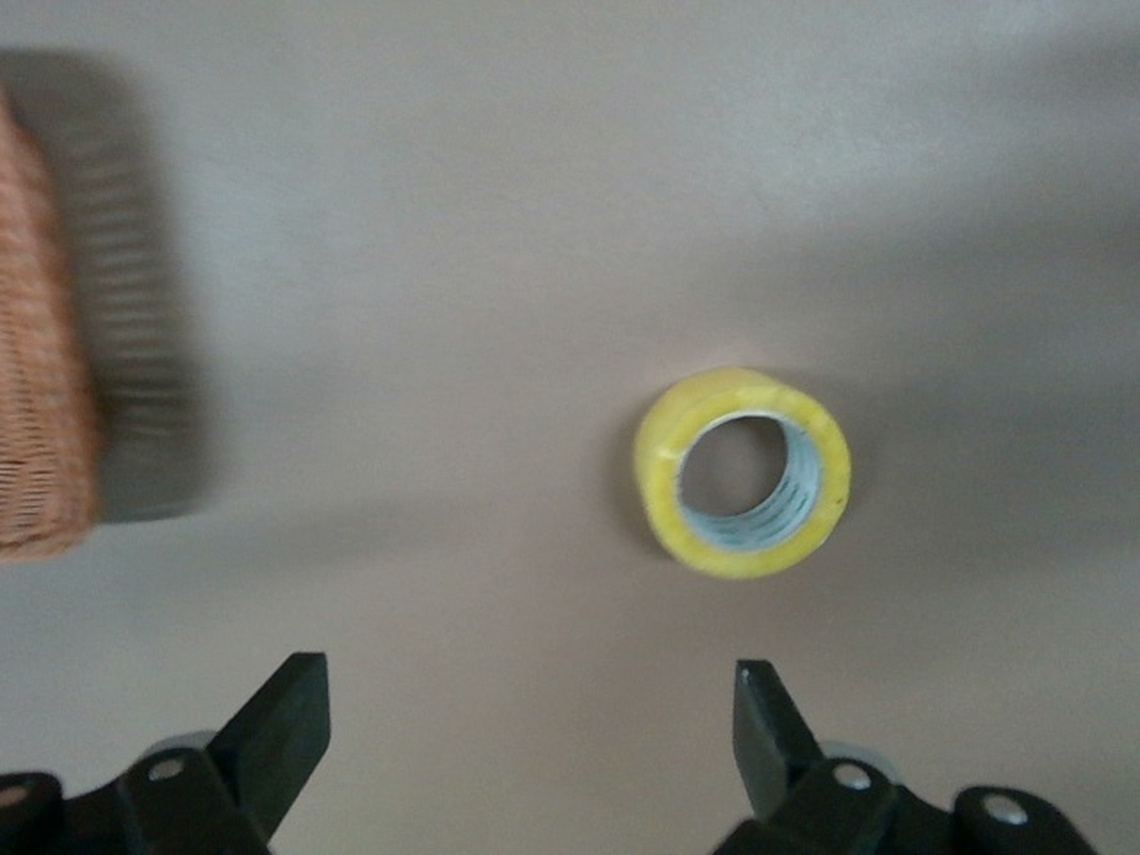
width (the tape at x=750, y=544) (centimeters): 11.2
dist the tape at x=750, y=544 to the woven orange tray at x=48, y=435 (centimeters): 35.8
